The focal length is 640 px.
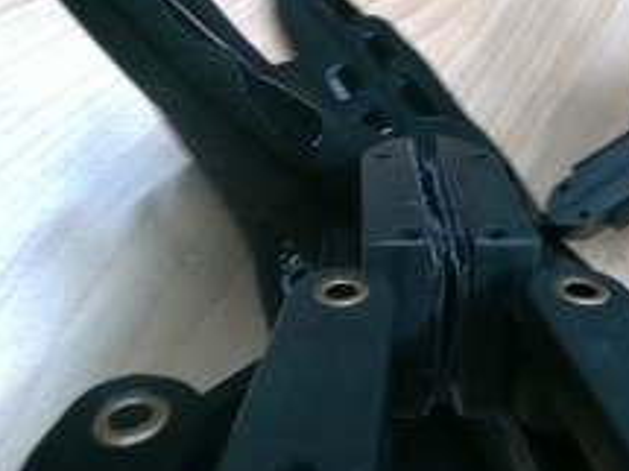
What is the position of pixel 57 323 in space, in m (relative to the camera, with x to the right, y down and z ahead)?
(-0.064, 0.022, 0.166)

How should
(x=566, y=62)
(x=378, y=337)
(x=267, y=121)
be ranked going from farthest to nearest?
1. (x=566, y=62)
2. (x=267, y=121)
3. (x=378, y=337)

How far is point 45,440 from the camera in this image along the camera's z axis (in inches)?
2.42

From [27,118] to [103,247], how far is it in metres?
0.047

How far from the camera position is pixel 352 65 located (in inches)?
8.99

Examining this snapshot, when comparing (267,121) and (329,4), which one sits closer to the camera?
(267,121)

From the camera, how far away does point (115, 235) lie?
182 mm

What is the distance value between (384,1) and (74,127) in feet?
0.499

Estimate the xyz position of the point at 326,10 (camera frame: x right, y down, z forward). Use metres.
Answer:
(0.005, -0.088, 0.245)

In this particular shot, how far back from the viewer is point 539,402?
75mm

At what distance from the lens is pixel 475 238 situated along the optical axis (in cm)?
8.3

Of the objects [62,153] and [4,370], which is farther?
[62,153]

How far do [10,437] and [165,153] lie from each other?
0.291ft

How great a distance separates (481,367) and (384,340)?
0.088 ft

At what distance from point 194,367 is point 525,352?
0.364ft

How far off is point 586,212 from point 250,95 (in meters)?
0.134

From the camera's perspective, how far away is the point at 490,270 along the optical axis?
0.083 meters

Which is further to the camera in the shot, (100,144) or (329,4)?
(329,4)

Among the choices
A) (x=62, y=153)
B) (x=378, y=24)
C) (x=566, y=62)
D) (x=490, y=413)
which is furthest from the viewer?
(x=566, y=62)

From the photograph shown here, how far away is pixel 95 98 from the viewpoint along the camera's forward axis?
0.665ft

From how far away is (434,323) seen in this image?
8.8 cm

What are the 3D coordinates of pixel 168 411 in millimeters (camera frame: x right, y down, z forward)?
(-14, 17, 64)

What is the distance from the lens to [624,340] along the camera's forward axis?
6.4cm
